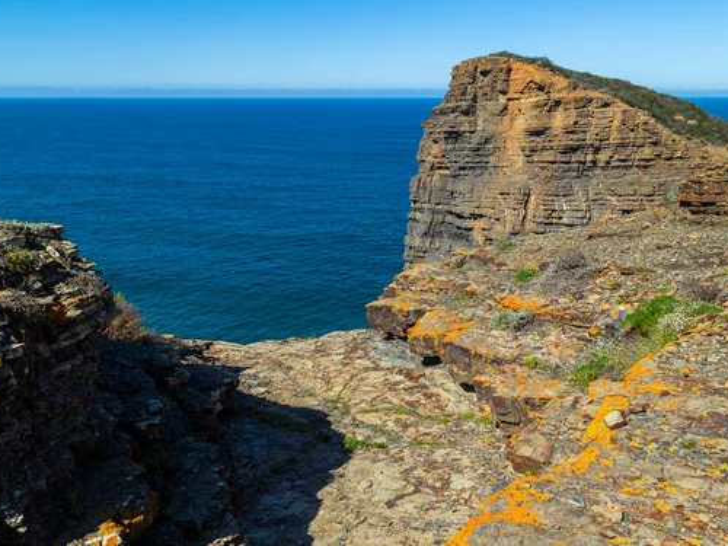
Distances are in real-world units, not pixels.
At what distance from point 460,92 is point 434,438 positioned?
32.0 metres

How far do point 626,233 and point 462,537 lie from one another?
1802cm

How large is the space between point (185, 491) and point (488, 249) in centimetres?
1611

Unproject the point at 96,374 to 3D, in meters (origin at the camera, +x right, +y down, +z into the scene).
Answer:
(-5.74, 2.20, 12.74)

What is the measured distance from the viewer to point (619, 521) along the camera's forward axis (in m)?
7.78

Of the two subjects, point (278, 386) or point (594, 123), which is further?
point (594, 123)

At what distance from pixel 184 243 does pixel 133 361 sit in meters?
49.2

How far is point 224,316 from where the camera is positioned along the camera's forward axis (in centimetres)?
4551

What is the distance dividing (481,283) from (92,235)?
5619cm

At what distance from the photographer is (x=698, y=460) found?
8576 millimetres

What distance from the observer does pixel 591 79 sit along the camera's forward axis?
3974cm

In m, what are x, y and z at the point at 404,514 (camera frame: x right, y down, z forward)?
(0.85, 5.10, 12.17)

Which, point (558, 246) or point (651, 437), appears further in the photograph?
point (558, 246)

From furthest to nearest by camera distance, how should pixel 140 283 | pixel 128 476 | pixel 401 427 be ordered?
pixel 140 283 → pixel 401 427 → pixel 128 476

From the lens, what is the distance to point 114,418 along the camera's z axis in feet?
41.9

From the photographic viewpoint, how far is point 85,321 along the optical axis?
12.2 m

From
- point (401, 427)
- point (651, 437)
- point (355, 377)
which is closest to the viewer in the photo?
point (651, 437)

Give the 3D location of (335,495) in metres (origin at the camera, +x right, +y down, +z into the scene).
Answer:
(-0.65, 5.14, 13.38)

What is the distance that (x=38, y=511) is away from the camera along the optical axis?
9.76 metres

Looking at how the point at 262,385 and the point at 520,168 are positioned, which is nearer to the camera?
the point at 262,385

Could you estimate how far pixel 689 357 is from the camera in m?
11.4

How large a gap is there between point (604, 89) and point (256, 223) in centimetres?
4717

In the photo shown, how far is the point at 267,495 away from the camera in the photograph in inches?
540
